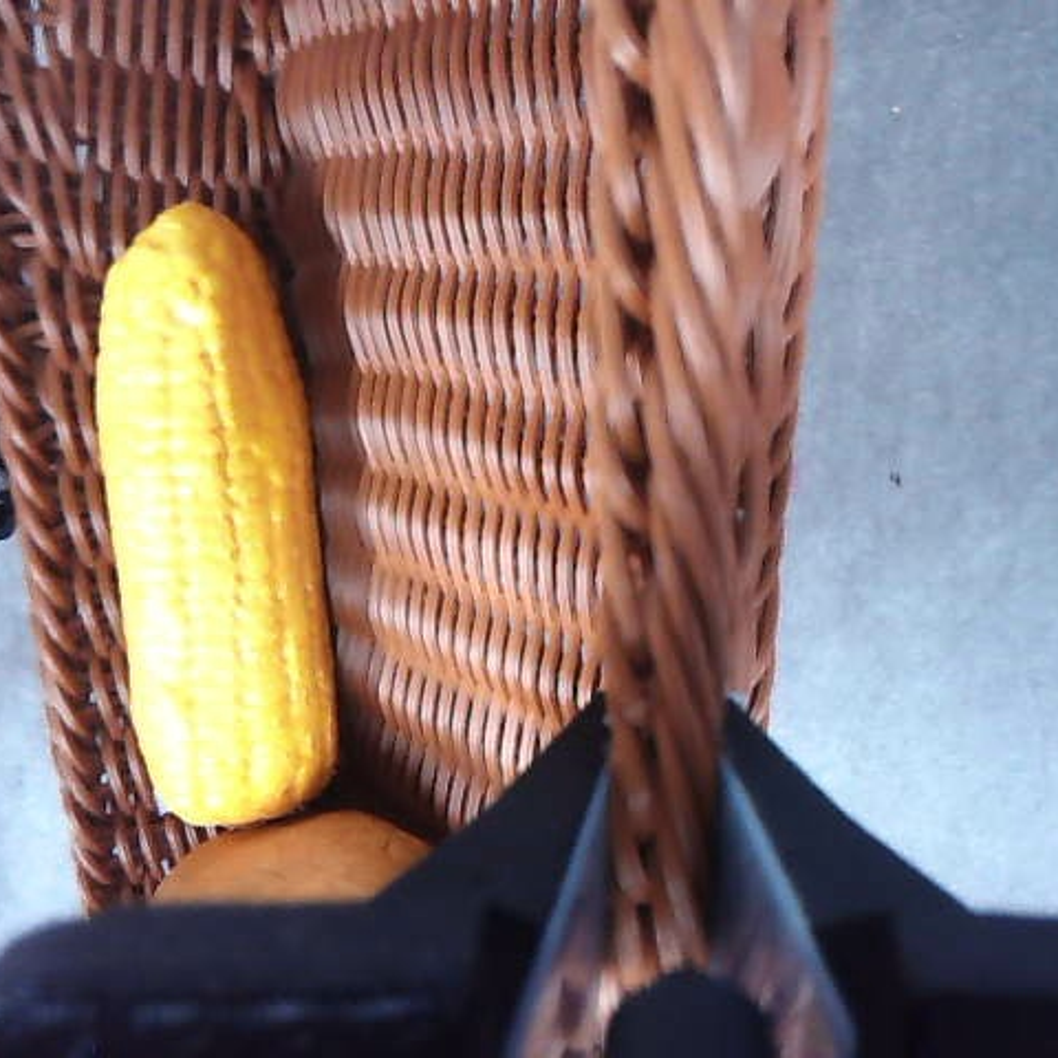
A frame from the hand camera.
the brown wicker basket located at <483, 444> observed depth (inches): 7.7
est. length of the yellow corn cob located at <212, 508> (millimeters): 135
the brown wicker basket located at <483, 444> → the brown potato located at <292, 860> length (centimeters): 10.1
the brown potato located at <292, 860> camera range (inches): 8.5
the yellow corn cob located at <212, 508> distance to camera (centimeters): 21.1
